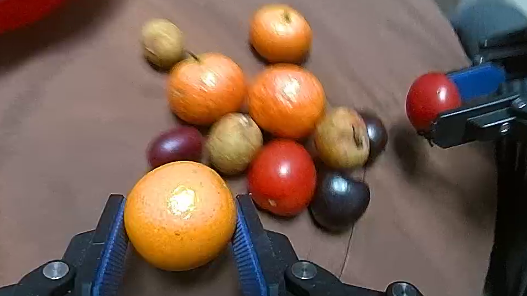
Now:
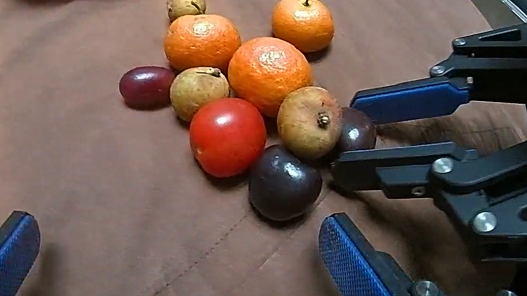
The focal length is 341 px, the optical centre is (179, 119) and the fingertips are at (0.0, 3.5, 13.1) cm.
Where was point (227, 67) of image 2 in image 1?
[247, 108]
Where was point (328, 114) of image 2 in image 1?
[360, 131]
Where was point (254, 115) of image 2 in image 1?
[299, 150]
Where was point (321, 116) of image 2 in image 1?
[357, 136]
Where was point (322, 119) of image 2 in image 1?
[358, 138]
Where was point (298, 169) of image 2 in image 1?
[353, 184]
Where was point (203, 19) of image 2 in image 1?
[207, 66]
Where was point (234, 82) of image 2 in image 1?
[264, 122]
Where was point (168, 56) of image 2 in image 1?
[184, 115]
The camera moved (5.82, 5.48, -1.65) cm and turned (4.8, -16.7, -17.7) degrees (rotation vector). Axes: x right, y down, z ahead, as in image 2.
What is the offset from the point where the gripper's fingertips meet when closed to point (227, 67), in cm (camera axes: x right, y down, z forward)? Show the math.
In image 1: (247, 108)
Lens distortion: small
With the camera's turn undone = (247, 108) rotated by (-4.8, 16.7, 17.7) degrees = (354, 177)
Parallax in x = 354 − 227 = 127 px
Pixels from centre = 354 − 179 = 175 px
Depth = (focal length × move right − pixels from centre × move ahead) ÷ parallax = (341 × 5.82 − 175 × (-1.65)) ÷ 127 = (1984.62 − (-288.75)) ÷ 127 = 2273.37 ÷ 127 = 17.9 cm
Right of the camera = (x − centre x) × depth ÷ focal length = (227 − 179) × 17.9 ÷ 341 = 2.5 cm
Down from the camera = (y − centre y) × depth ÷ focal length = (67 − 119) × 17.9 ÷ 341 = -2.7 cm
Offset = (right, down, depth) − fingertips = (2.5, -2.7, 17.9) − (0.0, 3.5, 13.1) = (2.5, -6.2, 4.8) cm
Between the fingers? no
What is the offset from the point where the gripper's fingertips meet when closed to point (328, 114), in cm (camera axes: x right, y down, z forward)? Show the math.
In image 1: (360, 131)
Lens distortion: too large to triangulate
Depth by eye ≈ 13.1 cm
Right of the camera ≈ 6.1 cm
Down from the camera ≈ -0.2 cm
Offset = (right, down, depth) − fingertips = (6.1, -0.2, 13.1) − (0.0, 3.5, 13.1) = (6.1, -3.7, 0.0) cm
Between the fingers? no
